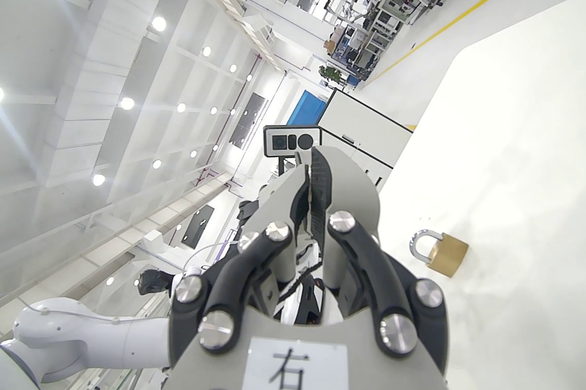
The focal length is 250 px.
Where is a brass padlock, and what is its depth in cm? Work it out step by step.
Position in the image: (448, 255)
Opposite edges: (428, 268), (444, 233)
Span in the image = √((444 - 428)² + (268 - 233)²) = 38 px
Actual span ≈ 4.4 cm
Depth = focal length · actual span / span in the image = 250 · 4.4 / 38 = 28.9 cm
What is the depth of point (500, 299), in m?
0.205
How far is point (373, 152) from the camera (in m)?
2.330
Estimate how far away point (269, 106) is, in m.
6.425
